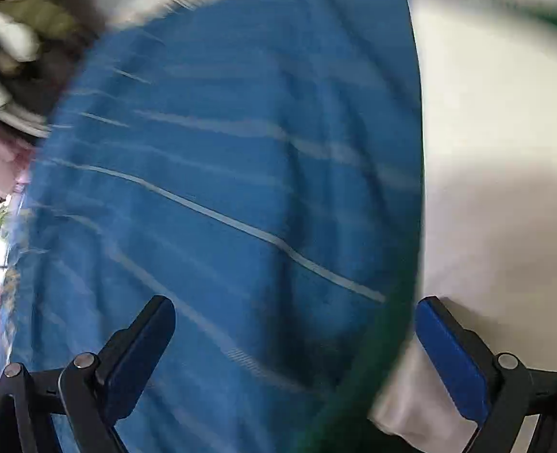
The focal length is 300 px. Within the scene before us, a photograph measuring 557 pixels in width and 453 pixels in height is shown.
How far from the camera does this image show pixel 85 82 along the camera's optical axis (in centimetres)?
34.2

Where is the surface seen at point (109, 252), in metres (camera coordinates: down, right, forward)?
(0.023, -0.141, 0.217)

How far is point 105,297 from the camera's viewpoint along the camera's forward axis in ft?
0.673

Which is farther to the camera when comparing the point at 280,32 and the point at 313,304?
the point at 280,32

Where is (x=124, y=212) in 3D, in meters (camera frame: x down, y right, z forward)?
(-0.010, -0.127, 0.220)

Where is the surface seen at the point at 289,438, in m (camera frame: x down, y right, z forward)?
(0.111, 0.004, 0.125)

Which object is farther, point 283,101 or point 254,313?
point 283,101

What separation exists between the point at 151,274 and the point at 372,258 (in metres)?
0.145

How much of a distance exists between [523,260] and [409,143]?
0.086 meters

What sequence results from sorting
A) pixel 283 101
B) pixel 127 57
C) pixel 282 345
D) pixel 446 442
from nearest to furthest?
1. pixel 446 442
2. pixel 282 345
3. pixel 283 101
4. pixel 127 57

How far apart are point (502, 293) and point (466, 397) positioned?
63mm

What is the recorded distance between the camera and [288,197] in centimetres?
16.4

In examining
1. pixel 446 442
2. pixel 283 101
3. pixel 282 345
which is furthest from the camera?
pixel 283 101

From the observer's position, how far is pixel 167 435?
0.151 m

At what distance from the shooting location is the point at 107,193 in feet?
0.786

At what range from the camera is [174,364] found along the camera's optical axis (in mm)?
164

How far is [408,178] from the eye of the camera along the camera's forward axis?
142 mm

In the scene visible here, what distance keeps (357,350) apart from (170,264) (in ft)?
0.417

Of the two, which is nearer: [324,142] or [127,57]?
[324,142]

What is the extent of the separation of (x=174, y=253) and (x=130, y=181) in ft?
0.300

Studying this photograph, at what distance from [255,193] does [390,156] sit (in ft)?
0.262

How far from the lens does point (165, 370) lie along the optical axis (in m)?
0.165

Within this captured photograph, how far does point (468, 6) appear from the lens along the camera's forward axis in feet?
0.468
